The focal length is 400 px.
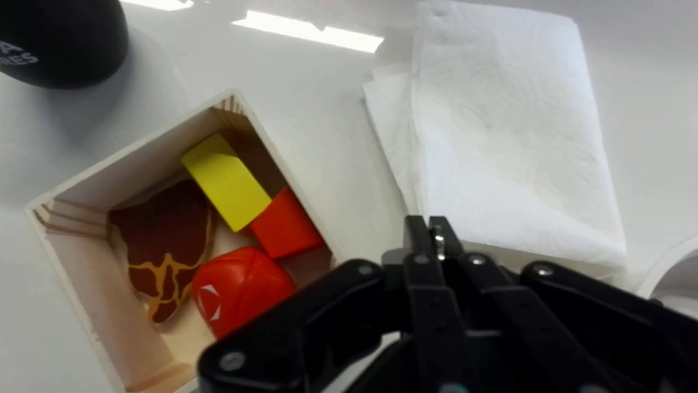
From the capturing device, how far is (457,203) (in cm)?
23.8

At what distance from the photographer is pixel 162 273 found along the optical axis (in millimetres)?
257

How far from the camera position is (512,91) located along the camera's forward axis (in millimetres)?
278

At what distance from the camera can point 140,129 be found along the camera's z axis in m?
0.286

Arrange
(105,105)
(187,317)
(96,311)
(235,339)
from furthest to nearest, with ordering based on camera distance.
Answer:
(105,105), (187,317), (96,311), (235,339)

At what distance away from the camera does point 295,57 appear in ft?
0.974

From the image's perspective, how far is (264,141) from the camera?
225mm

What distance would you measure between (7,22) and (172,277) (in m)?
0.161

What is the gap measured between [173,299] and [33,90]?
188mm

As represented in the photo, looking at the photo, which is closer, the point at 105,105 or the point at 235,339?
the point at 235,339

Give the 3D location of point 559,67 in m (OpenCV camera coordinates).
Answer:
(0.146, -0.092, 0.281)

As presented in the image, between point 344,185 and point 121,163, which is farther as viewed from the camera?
point 344,185

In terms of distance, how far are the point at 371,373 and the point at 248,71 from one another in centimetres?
26.0

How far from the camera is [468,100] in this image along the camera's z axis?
27.9cm

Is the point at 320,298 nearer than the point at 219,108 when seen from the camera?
Yes

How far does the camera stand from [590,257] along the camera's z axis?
0.831 ft

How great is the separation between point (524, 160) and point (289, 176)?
0.523ft

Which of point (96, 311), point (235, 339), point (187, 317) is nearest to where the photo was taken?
point (235, 339)

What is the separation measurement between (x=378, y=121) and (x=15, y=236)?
26.0 cm

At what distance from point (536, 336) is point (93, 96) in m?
0.322

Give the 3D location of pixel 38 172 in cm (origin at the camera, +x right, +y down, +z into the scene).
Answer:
(-21.9, -1.8, 28.0)

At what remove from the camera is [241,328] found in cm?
9.5

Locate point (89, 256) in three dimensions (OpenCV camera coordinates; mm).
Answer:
(-157, 35, 239)
